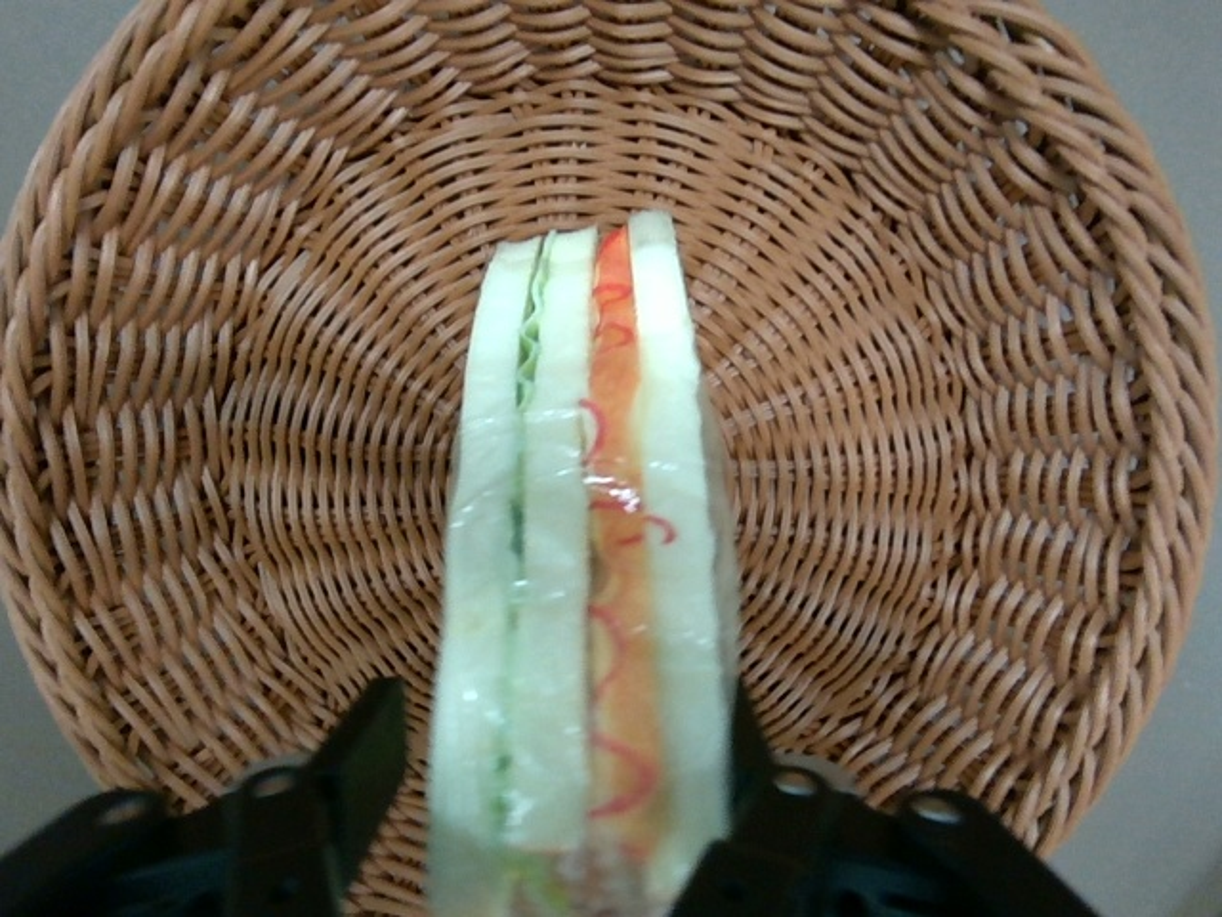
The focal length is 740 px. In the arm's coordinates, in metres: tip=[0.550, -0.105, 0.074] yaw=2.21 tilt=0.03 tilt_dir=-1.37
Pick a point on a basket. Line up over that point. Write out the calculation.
Basket: at (948, 300)
Going straight down, the gripper lands at: (561, 705)
Gap right in the image ≈ 0.103 m
Gap up in the image ≈ 0.090 m
Image right, in the arm's axes = (cos(yaw), sin(yaw)) = (cos(2.21), sin(2.21)) = (-0.597, 0.803)
Image up, in the arm's axes = (-sin(yaw), cos(yaw)) = (-0.803, -0.597)
Move = gap right × image right + gap up × image up = 0.103 × (-0.597, 0.803) + 0.090 × (-0.803, -0.597) = (-0.134, 0.029) m
Target = tip + move = (0.550, -0.105) + (-0.134, 0.029) = (0.416, -0.076) m
Distance to move = √((-0.134)² + 0.029²) = 0.137 m
Lined up before the move (within 0.02 m)? 0.137 ≥ 0.02, so no
